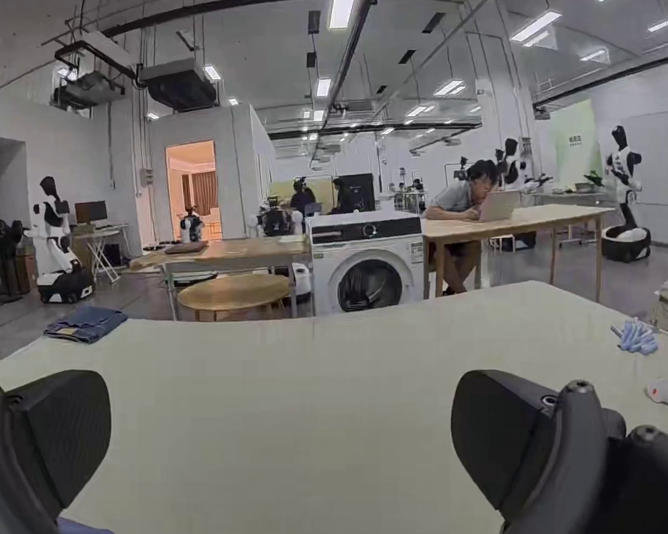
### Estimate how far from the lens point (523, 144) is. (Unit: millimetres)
I'd say 5593 mm.

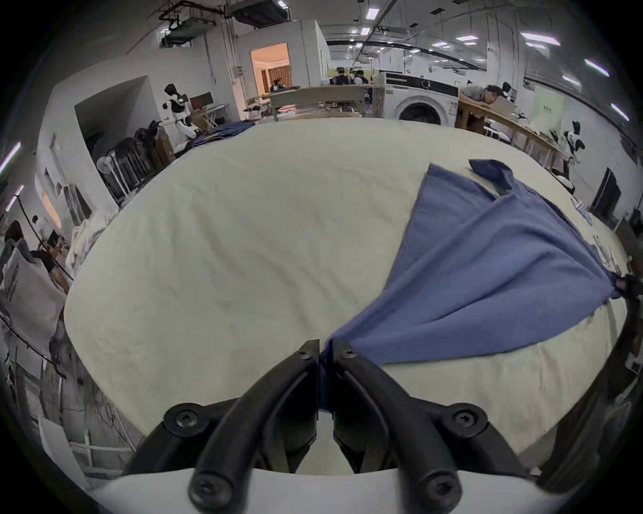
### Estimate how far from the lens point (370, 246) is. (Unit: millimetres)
I'd say 204 mm.

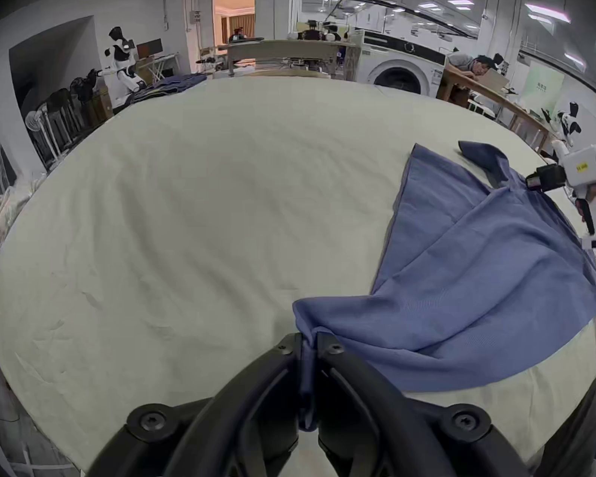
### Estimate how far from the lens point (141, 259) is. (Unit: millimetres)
I'd say 169 mm.

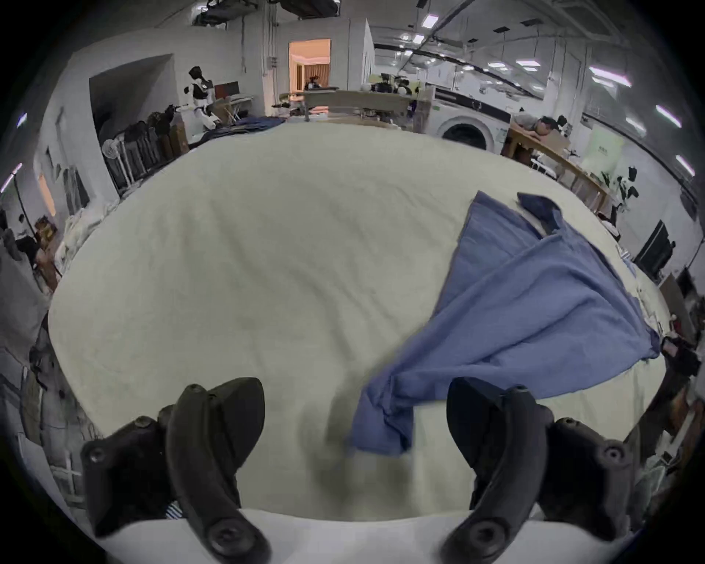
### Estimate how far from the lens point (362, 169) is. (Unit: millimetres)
I'd say 357 mm.

